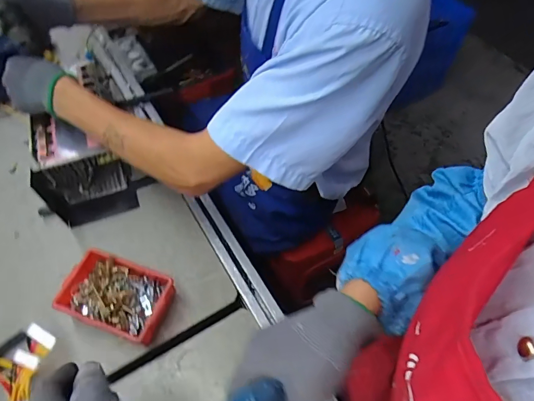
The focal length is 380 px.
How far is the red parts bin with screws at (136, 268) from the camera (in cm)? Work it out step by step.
Edge pixels: (67, 276), (167, 314)
Actual span ≈ 15.8 cm
Apparent span = sqrt((167 - 67)^2 + (314 - 276)^2) = 107 px
Depth = focal length * actual span / apparent span = 380 * 15.8 / 107 = 56.1 cm
